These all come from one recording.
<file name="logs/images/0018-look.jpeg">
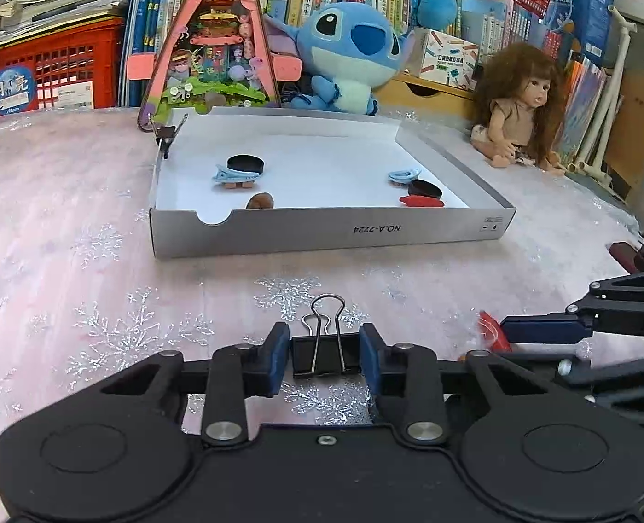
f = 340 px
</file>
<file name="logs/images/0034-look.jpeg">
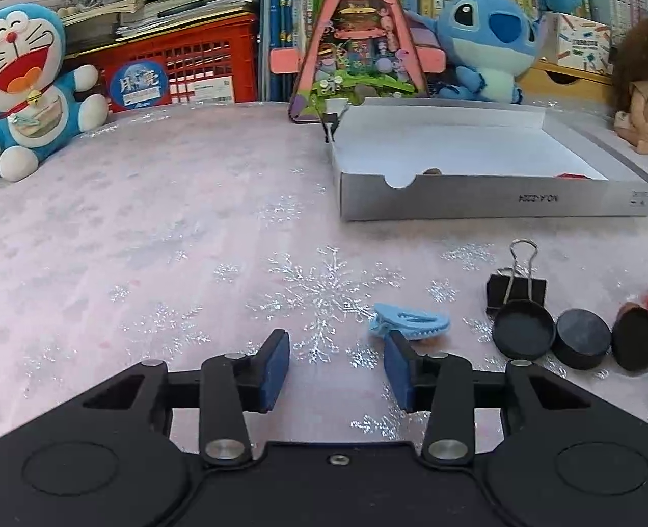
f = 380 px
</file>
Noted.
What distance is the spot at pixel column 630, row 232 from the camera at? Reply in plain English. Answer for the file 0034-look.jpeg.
Roughly 24.2 centimeters from the viewpoint.
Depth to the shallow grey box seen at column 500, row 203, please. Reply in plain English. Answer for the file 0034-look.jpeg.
It's 24.8 centimeters away.
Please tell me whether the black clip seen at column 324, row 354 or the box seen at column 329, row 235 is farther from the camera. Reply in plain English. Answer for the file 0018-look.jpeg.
The box lies farther out.
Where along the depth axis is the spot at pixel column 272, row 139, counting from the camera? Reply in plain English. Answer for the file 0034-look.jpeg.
It's 39.5 centimeters away.
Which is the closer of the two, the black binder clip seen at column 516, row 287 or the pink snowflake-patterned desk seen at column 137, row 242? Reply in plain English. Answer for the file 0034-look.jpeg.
The closer one is the black binder clip.
